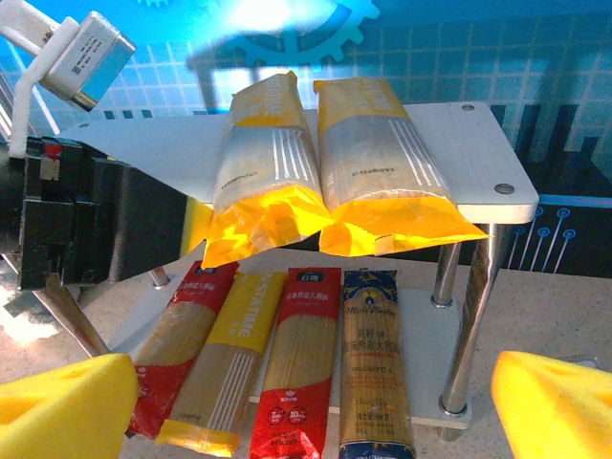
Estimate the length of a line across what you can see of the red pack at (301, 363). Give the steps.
Actual size: about 8.0 cm
Endpoints: (270, 360), (333, 367)
Size in the image = sqrt((333 - 270)^2 + (367 - 360)^2) = 63 px
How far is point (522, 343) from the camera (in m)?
0.546
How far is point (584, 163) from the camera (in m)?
0.533
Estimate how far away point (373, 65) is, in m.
0.534
